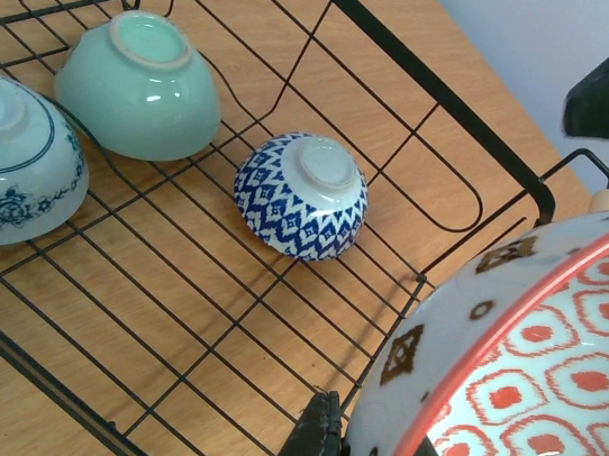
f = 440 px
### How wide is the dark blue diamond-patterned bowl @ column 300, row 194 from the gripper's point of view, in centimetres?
The dark blue diamond-patterned bowl @ column 300, row 194: about 10.8 centimetres.

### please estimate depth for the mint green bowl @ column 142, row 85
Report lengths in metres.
Roughly 0.303 metres from the viewpoint.

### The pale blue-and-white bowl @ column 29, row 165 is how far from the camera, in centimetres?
Close to 24.8 centimetres.

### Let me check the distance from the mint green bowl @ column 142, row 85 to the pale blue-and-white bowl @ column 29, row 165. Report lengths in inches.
My estimate is 3.7 inches.

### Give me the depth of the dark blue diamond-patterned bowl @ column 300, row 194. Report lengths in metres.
It's roughly 0.331 metres from the lens.

